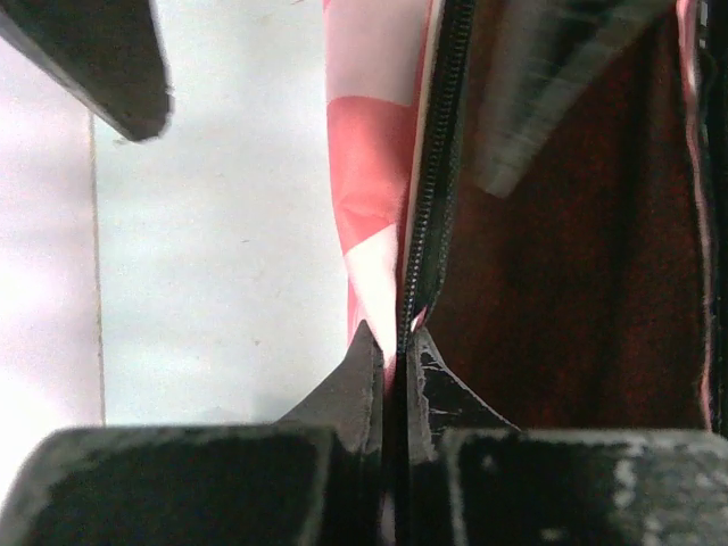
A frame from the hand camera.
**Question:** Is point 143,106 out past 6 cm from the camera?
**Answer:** Yes

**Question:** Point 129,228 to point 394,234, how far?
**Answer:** Around 55.3 cm

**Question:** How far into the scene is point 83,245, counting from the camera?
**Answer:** Around 64.3 cm

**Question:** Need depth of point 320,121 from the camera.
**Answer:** Around 46.9 cm

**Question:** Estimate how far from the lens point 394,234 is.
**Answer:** Around 12.3 cm

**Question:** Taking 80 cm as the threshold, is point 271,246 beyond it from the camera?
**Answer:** No

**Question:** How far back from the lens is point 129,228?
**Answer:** Around 59.7 cm

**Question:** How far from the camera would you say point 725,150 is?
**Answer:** Around 31.2 cm

